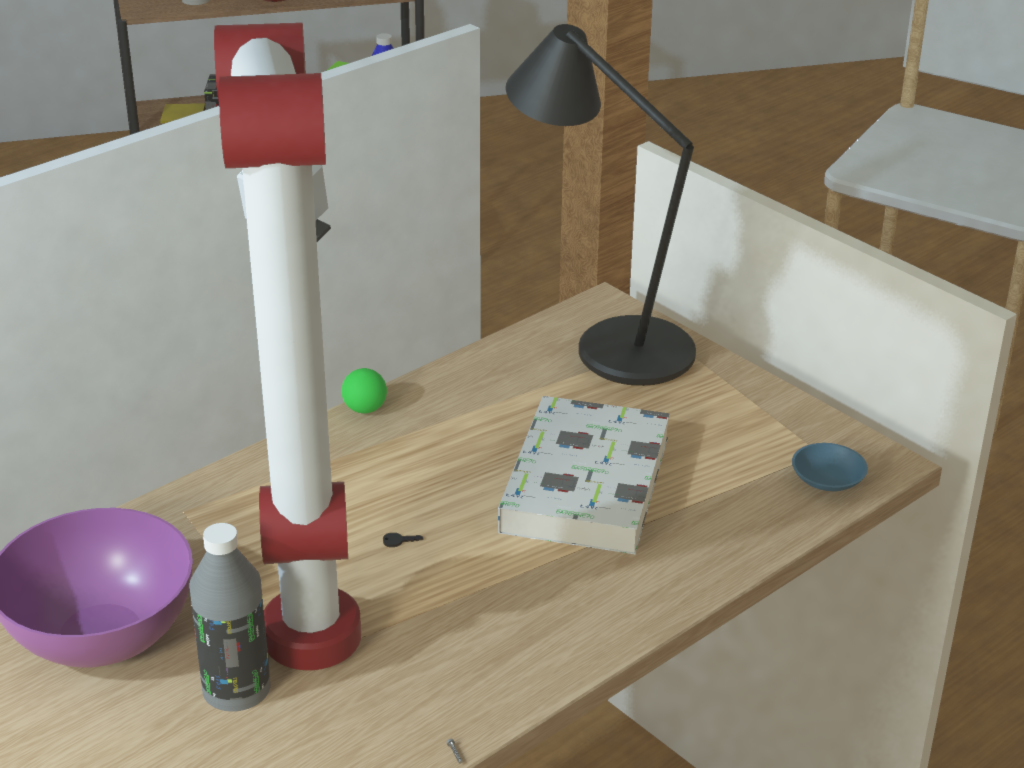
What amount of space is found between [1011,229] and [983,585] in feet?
2.179

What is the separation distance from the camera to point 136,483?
90.59 inches

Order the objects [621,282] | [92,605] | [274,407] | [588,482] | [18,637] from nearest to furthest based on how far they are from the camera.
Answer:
[274,407] → [18,637] → [92,605] → [588,482] → [621,282]

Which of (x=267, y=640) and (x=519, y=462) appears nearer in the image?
(x=267, y=640)

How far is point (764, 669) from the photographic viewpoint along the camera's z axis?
8.192 ft

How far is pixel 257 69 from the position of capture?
1461 mm

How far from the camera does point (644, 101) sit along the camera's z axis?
2007mm

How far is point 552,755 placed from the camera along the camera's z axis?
2.740 meters

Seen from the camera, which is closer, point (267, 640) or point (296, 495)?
point (296, 495)

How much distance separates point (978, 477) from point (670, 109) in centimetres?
280.2

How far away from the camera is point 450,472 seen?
1.986 m

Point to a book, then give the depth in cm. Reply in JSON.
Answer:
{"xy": [585, 475], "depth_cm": 192.5}

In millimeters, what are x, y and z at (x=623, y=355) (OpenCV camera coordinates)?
(138, -35, 2160)

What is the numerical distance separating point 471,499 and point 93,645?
476 millimetres

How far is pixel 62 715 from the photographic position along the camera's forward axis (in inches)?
65.41

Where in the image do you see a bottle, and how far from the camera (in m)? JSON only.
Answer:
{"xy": [229, 624], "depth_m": 1.608}

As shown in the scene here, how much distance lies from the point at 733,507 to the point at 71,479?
2.802ft

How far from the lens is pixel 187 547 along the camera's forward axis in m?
1.741

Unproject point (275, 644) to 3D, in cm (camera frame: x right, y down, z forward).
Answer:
(-23.0, 25.4, 170.6)
